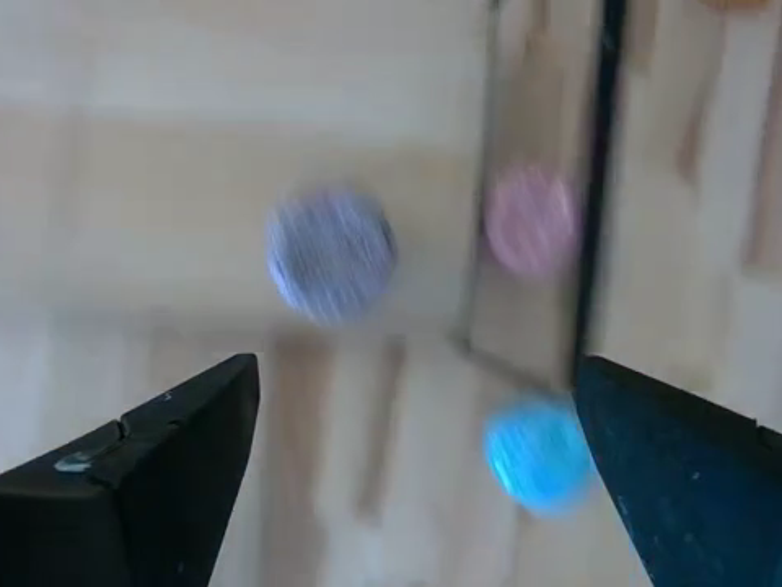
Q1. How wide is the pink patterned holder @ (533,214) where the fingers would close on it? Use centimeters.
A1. 5.6 centimeters

